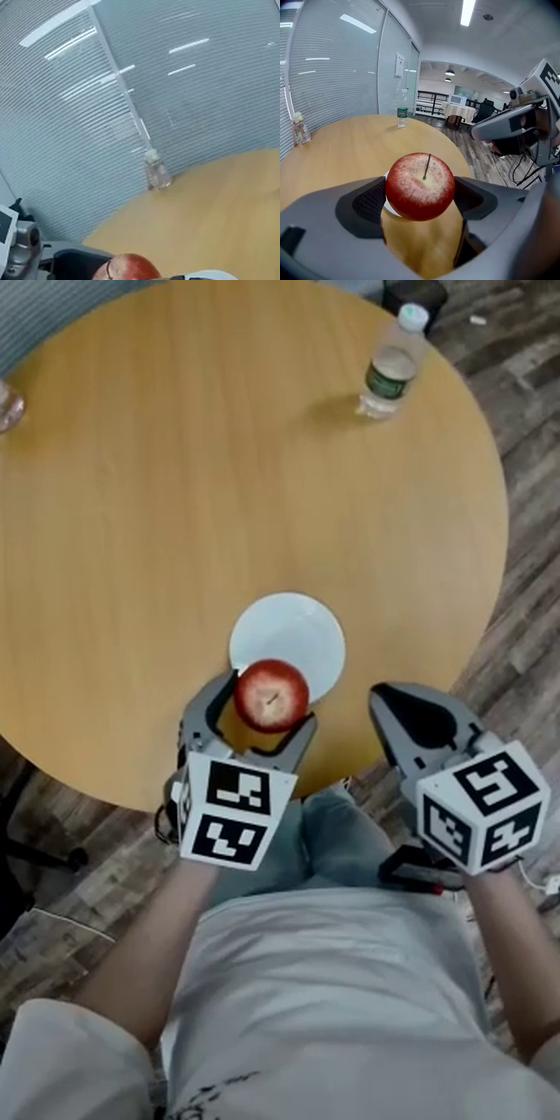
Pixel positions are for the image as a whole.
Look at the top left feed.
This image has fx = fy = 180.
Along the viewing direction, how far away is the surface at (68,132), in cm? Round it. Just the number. 113
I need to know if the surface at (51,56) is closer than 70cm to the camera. nope
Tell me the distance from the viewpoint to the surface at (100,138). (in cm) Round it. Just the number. 111
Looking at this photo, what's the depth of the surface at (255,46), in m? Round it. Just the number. 0.93
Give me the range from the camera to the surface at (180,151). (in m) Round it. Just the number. 1.04
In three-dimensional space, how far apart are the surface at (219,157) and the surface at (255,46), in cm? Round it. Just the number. 71
